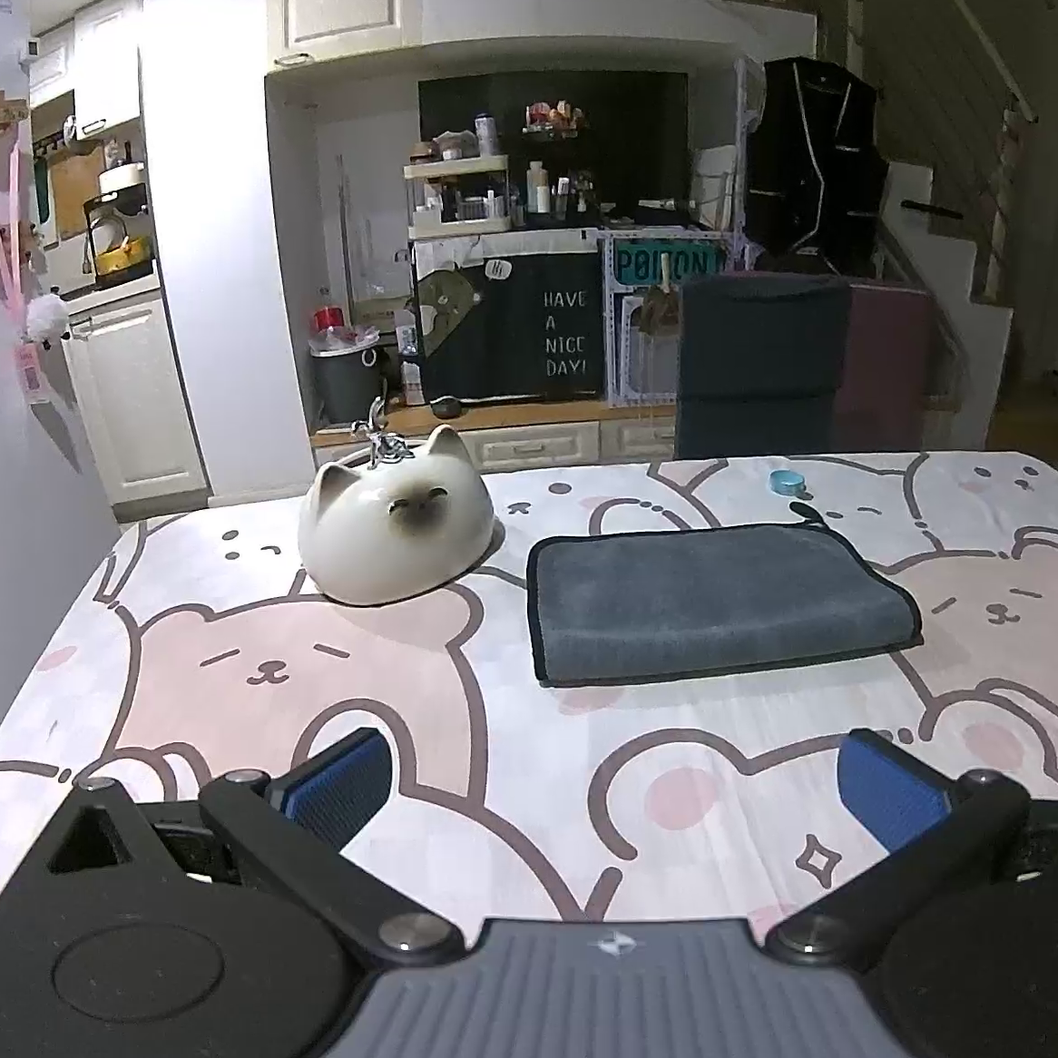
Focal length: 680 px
### In the image, going from the dark grey towel near (721,601) to the dark chair near (762,365), is the direction up or down?
[A] down
[B] up
B

### State whether the white cat-shaped ceramic bowl near (399,528) lies to the right or left of the dark grey towel near (721,601) as seen in the image.
[A] right
[B] left
B

### Is the width of the white cat-shaped ceramic bowl near (399,528) shorter than 5.8 cm?
[A] Yes
[B] No
B

### Does the dark chair near (762,365) need to move down or up in the image so that it reaches the white cat-shaped ceramic bowl near (399,528)?
[A] up
[B] down
B

### From the camera's view, does the dark chair near (762,365) sit to the right or to the left of the white cat-shaped ceramic bowl near (399,528)?
[A] right
[B] left
A

### Using the dark chair near (762,365) as the baseline, is the dark grey towel near (721,601) farther from the camera or closer to it?
[A] closer
[B] farther
A

